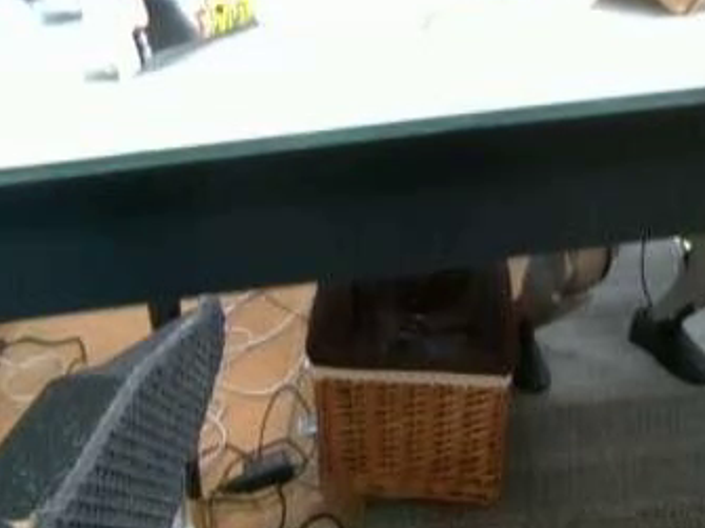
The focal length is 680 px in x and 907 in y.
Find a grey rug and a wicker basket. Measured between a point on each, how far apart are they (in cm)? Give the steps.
Grey rug: pixel (649, 480), depth ≈ 114.0 cm
Wicker basket: pixel (405, 434), depth ≈ 107.6 cm
Offset across the image ≈ 41.0 cm
Depth offset = 114.0 − 107.6 = 6.4 cm
Straight-line distance = √(offset across the image² + depth offset²) = √(41.0² + 6.4²) = 41.5 cm
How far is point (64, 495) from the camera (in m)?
0.074
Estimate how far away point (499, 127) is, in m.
0.223
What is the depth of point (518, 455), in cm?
120.9
